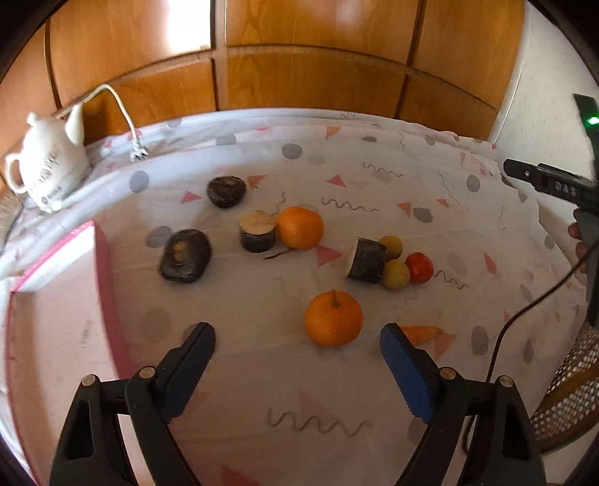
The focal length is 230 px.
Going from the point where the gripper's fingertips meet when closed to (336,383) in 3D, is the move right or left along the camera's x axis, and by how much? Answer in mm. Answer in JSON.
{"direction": "right", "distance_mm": 27}

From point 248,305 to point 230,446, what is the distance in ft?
0.348

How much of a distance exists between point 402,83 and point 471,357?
1.685 feet

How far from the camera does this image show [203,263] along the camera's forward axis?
16.7 cm

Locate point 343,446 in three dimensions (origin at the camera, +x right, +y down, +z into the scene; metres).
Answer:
(0.029, 0.120, 0.111)

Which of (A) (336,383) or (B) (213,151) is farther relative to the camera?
(B) (213,151)

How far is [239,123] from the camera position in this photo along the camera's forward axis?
0.341m

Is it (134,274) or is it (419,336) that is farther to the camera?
(134,274)

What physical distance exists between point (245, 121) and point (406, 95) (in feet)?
1.173

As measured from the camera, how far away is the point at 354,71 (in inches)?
12.91

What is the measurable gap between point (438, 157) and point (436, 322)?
1.132 feet

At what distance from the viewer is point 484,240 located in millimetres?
245

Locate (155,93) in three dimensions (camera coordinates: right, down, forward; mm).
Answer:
(-267, -313, 282)

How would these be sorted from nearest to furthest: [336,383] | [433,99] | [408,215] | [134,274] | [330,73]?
[336,383]
[134,274]
[408,215]
[330,73]
[433,99]

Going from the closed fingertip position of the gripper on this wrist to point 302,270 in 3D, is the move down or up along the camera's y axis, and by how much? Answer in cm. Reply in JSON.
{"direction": "up", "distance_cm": 2.6}

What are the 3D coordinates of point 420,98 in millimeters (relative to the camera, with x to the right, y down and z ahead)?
(283, -374, 377)

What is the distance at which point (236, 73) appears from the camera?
303 millimetres

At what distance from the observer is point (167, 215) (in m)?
0.219

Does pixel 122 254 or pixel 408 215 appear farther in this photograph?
pixel 408 215

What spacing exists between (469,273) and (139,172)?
16.92 inches

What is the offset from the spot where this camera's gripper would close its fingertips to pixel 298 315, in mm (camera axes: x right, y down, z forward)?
(1, 6, 39)

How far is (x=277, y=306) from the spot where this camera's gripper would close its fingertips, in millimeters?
44

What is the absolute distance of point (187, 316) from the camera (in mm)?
159

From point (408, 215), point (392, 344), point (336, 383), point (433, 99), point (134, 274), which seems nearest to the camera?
point (392, 344)

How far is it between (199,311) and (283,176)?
0.194 metres

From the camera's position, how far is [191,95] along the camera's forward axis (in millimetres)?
313

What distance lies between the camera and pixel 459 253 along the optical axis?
22.5 centimetres
